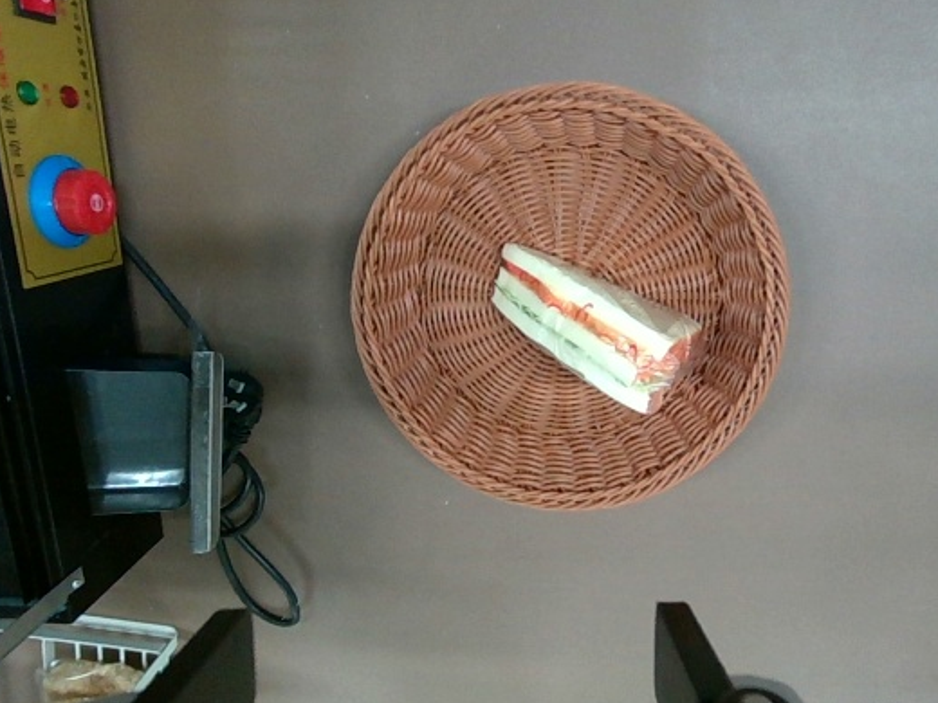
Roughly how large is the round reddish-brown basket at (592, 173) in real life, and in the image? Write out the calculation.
Physical span ≈ 29.0 cm
Opposite edges: (352, 295), (787, 295)
Apparent span = 787 - 352 = 435 px
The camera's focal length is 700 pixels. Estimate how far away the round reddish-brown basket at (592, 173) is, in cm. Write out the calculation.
Depth = focal length * physical span / apparent span = 700 * 29.0 / 435 = 46.7 cm
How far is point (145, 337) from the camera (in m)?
0.543
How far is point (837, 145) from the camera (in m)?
0.487
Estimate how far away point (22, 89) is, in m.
0.412
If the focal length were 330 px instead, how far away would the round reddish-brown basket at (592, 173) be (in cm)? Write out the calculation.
Depth = focal length * physical span / apparent span = 330 * 29.0 / 435 = 22.0 cm
